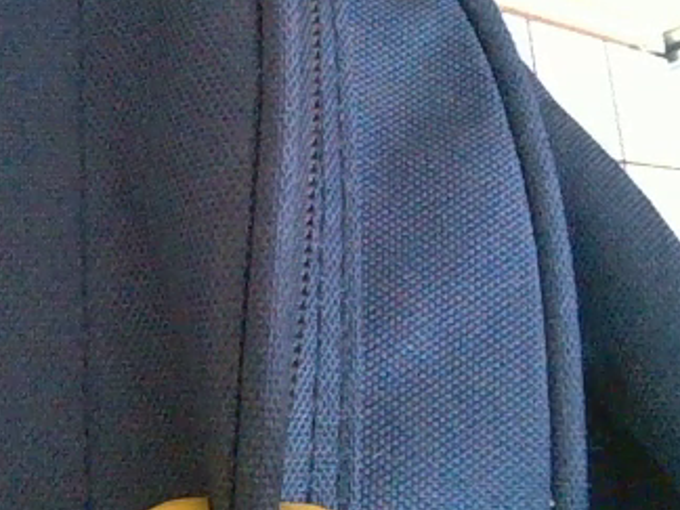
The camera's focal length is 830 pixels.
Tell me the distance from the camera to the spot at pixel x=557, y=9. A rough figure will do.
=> 640 mm.
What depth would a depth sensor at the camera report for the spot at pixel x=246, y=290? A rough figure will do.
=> 90 mm.
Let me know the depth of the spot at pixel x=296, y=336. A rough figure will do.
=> 91 mm.
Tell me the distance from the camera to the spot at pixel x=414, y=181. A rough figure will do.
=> 120 mm.
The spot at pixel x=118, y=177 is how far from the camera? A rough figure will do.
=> 110 mm.
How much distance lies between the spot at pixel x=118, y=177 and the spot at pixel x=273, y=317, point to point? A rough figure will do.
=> 37 mm.
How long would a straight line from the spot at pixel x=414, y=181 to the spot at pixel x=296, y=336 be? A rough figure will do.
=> 38 mm.
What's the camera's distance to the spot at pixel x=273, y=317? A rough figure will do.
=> 87 mm.
